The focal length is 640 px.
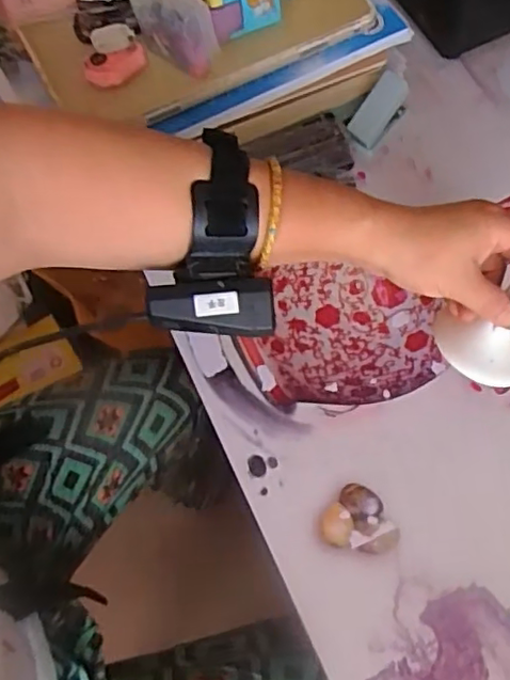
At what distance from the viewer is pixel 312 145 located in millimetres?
493

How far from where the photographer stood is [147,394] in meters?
0.705

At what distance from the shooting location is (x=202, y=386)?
1.531 feet

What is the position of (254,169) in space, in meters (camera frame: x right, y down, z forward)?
(0.002, -0.095, 0.354)

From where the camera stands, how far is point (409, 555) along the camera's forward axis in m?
0.406

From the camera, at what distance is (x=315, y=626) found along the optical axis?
0.399 meters

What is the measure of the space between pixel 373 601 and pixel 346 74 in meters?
0.376

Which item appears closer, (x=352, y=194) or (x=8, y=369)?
(x=352, y=194)

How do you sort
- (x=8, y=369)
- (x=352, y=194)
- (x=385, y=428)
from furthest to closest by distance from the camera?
1. (x=8, y=369)
2. (x=385, y=428)
3. (x=352, y=194)

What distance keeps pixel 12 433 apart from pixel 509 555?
18.24 inches

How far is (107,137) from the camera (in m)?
0.331

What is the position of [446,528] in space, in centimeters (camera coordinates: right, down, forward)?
(12.8, 12.4, 41.1)

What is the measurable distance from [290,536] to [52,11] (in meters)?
0.409

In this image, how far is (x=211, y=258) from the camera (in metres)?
0.361

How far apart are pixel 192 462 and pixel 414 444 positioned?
598 mm

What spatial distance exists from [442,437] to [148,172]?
0.258m

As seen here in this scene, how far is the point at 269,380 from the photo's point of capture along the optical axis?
0.463 metres

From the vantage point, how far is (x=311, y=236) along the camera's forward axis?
1.195 feet

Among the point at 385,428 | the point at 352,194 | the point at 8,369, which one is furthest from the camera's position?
the point at 8,369

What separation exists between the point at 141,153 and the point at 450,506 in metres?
0.291

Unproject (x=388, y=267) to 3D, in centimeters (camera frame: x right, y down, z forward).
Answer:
(8.2, -4.4, 37.1)
